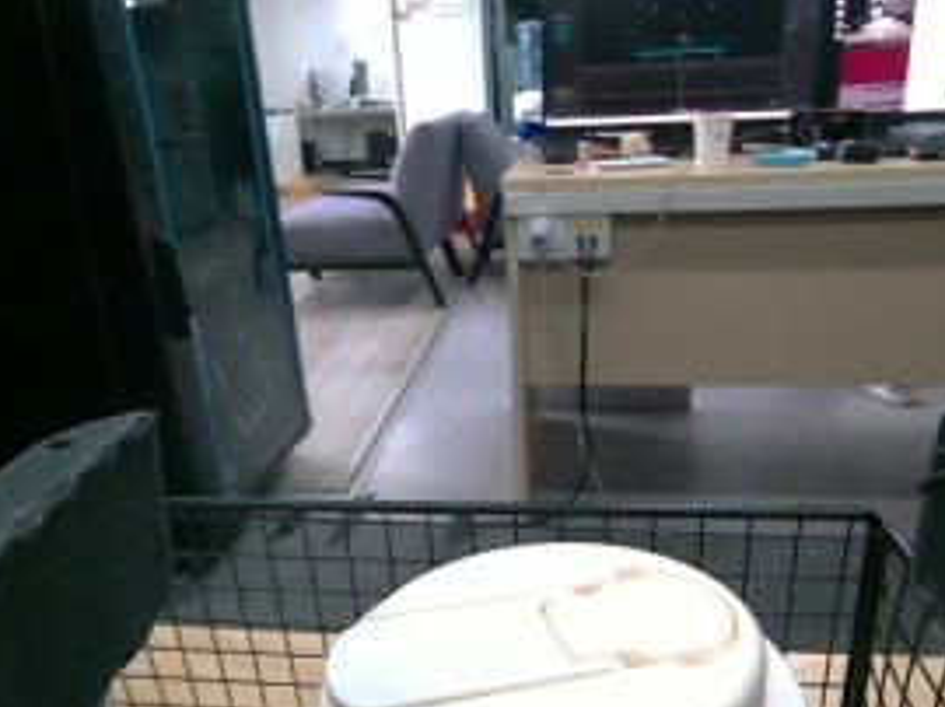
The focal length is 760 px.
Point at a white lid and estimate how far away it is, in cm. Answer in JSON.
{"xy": [551, 677], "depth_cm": 12.1}
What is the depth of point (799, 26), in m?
1.620
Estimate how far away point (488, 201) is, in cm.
332.6
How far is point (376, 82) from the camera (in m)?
4.426
